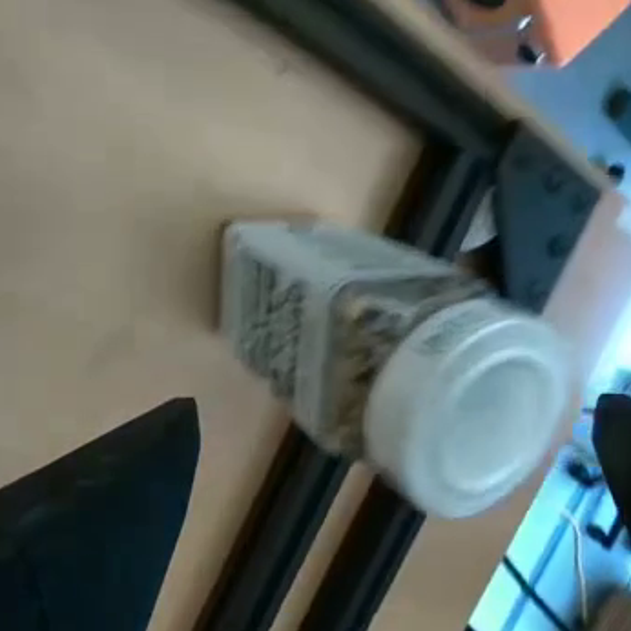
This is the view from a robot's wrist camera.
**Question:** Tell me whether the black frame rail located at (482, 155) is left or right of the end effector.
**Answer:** right

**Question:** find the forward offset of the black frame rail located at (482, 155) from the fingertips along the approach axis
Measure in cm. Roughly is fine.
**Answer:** 13 centimetres

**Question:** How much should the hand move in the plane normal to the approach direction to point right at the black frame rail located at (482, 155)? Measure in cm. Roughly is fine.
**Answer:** right: 4 centimetres / up: 4 centimetres

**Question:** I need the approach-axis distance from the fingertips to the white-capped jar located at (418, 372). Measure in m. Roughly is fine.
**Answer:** 0.01 metres

